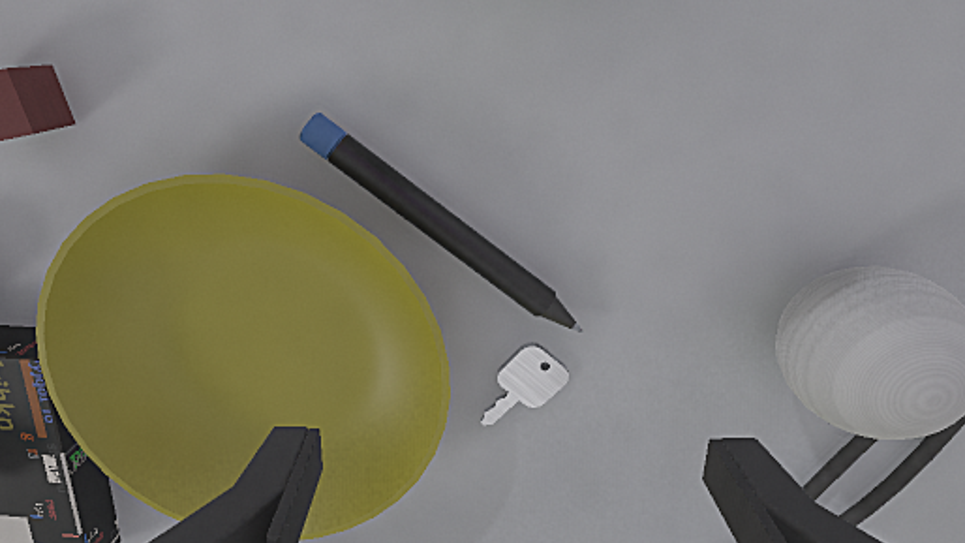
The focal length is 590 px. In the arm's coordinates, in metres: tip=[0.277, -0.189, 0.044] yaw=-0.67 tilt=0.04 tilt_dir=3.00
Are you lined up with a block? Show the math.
Block: at (12, 102)
Where the gripper would land: (498, 240)
Error right in the picture ≈ -0.165 m
Error up in the picture ≈ 0.053 m
Picture right, in the arm's axes = (cos(yaw), sin(yaw)) = (cos(-0.67), sin(-0.67)) = (0.784, -0.621)
Picture up, in the arm's axes = (-sin(yaw), cos(yaw)) = (0.621, 0.784)
Move = error right × picture right + error up × picture up = -0.165 × (0.784, -0.621) + 0.053 × (0.621, 0.784) = (-0.096, 0.144) m
Goal = tip + move = (0.277, -0.189) + (-0.096, 0.144) = (0.181, -0.045) m
Distance to move = √((-0.096)² + 0.144²) = 0.173 m
Lined up (within 0.02 m)? 0.173 ≥ 0.02, so no
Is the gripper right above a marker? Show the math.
Marker: at (434, 220)
Where the gripper would land: (498, 240)
Error right in the picture ≈ -0.023 m
Error up in the picture ≈ 0.011 m
Picture right, in the arm's axes = (cos(yaw), sin(yaw)) = (cos(-0.67), sin(-0.67)) = (0.784, -0.621)
Picture up, in the arm's axes = (-sin(yaw), cos(yaw)) = (0.621, 0.784)
Move = error right × picture right + error up × picture up = -0.023 × (0.784, -0.621) + 0.011 × (0.621, 0.784) = (-0.011, 0.023) m
Goal = tip + move = (0.277, -0.189) + (-0.011, 0.023) = (0.266, -0.166) m
Distance to move = √((-0.011)² + 0.023²) = 0.025 m
Lined up (within 0.02 m)? 0.025 ≥ 0.02, so no
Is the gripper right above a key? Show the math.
Key: at (526, 380)
Where the gripper would land: (498, 240)
Error right in the picture ≈ 0.014 m
Error up in the picture ≈ -0.059 m
Picture right, in the arm's axes = (cos(yaw), sin(yaw)) = (cos(-0.67), sin(-0.67)) = (0.784, -0.621)
Picture up, in the arm's axes = (-sin(yaw), cos(yaw)) = (0.621, 0.784)
Move = error right × picture right + error up × picture up = 0.014 × (0.784, -0.621) + (-0.059) × (0.621, 0.784) = (-0.026, -0.055) m
Goal = tip + move = (0.277, -0.189) + (-0.026, -0.055) = (0.251, -0.244) m
Distance to move = √((-0.026)² + (-0.055)²) = 0.061 m
Lined up (within 0.02 m)? 0.061 ≥ 0.02, so no
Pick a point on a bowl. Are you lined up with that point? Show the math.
Bowl: at (241, 346)
Where the gripper would land: (498, 240)
Error right in the picture ≈ -0.105 m
Error up in the picture ≈ -0.048 m
Picture right, in the arm's axes = (cos(yaw), sin(yaw)) = (cos(-0.67), sin(-0.67)) = (0.784, -0.621)
Picture up, in the arm's axes = (-sin(yaw), cos(yaw)) = (0.621, 0.784)
Move = error right × picture right + error up × picture up = -0.105 × (0.784, -0.621) + (-0.048) × (0.621, 0.784) = (-0.112, 0.028) m
Goal = tip + move = (0.277, -0.189) + (-0.112, 0.028) = (0.165, -0.161) m
Distance to move = √((-0.112)² + 0.028²) = 0.115 m
Lined up (within 0.02 m)? 0.115 ≥ 0.02, so no
